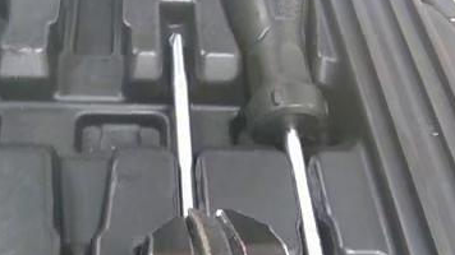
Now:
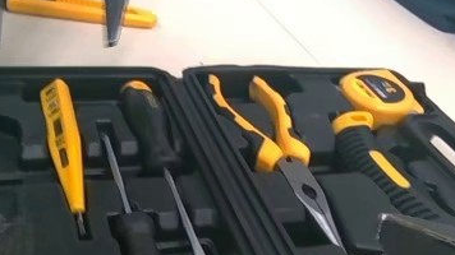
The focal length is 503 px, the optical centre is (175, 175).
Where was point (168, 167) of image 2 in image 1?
[296, 125]
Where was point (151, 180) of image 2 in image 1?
[255, 155]
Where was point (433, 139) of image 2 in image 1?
out of view
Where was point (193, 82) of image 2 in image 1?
out of view
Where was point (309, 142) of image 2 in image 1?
out of view
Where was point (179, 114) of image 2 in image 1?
out of view
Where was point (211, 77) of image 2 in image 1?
out of view
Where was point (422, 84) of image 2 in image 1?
out of view
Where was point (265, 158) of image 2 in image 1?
out of view
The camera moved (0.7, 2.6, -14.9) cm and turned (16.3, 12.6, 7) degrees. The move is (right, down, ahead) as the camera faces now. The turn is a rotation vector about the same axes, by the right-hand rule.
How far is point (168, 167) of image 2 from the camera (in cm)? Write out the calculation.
Match in image 1: (296, 125)
Lens distortion: small
With the camera's turn undone = (296, 125) rotated by (-16.3, -12.6, -7) degrees = (185, 261)
Shift in y = 261 - 167 = 94 px
Pixels from centre = 261 - 175 = 86 px
Depth = (focal length · move down - pixels from centre · move ahead) / shift = (503 · 2.6 - 86 · (-14.9)) / 94 = (1307.8 - (-1281.4)) / 94 = 2589.2 / 94 = 27.5 cm
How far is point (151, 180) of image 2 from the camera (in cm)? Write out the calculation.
Match in image 1: (255, 155)
Lens distortion: small
With the camera's turn undone = (255, 155) rotated by (-16.3, -12.6, -7) degrees = (150, 297)
Shift in y = 297 - 180 = 117 px
Pixels from centre = 297 - 175 = 122 px
Depth = (focal length · move down - pixels from centre · move ahead) / shift = (503 · 2.6 - 122 · (-14.9)) / 117 = (1307.8 - (-1817.8)) / 117 = 3125.6 / 117 = 26.7 cm
